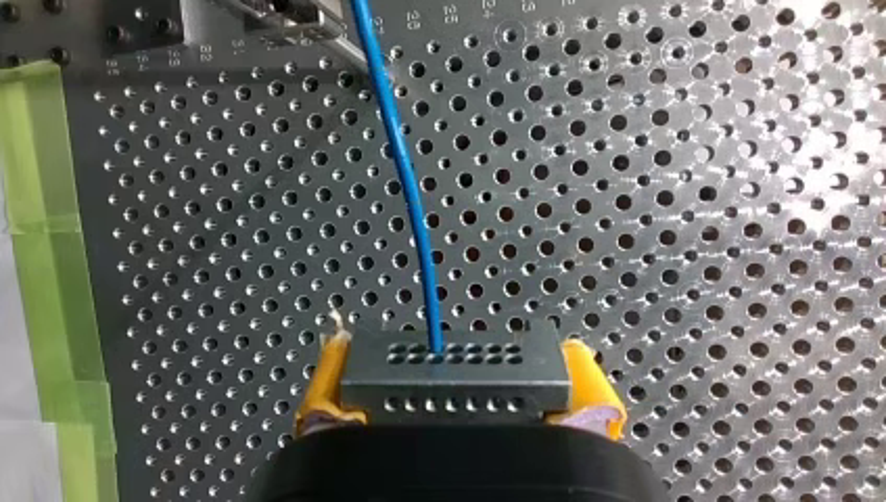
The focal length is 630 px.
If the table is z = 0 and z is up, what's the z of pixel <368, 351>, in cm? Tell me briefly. Measured up from the table, pixel <368, 351> is at 22.4 centimetres.
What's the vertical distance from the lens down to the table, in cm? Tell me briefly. The lens's height over the table is 33.6 centimetres.
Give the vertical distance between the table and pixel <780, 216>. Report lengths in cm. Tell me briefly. Pixel <780, 216> is 0.0 centimetres above the table.
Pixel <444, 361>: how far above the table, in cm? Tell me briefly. Pixel <444, 361> is 22.6 centimetres above the table.
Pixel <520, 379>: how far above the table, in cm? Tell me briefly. Relative to the table, the height of pixel <520, 379> is 22.9 centimetres.
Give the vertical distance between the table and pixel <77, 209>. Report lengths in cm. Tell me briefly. Relative to the table, the height of pixel <77, 209> is 0.0 centimetres.
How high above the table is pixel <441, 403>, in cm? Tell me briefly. Pixel <441, 403> is 23.1 centimetres above the table.
